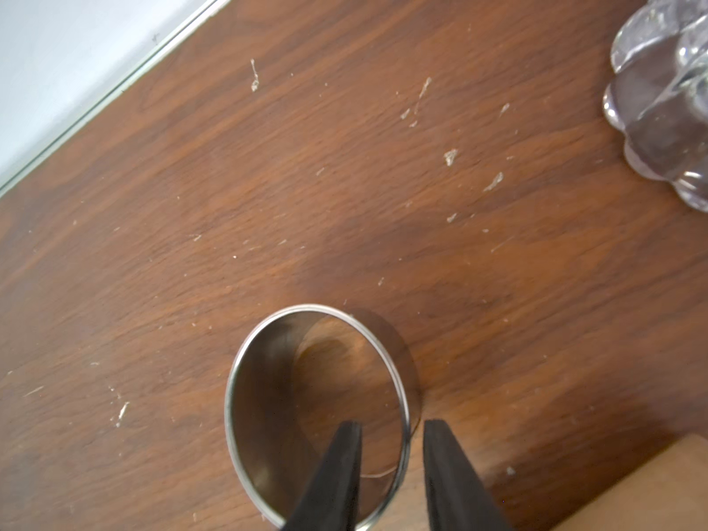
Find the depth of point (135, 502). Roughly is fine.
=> Approximately 17 cm.
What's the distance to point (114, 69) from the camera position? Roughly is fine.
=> Approximately 25 cm.
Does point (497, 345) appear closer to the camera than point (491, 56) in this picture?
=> Yes.
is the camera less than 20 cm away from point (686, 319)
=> Yes.
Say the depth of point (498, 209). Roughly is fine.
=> Approximately 12 cm.
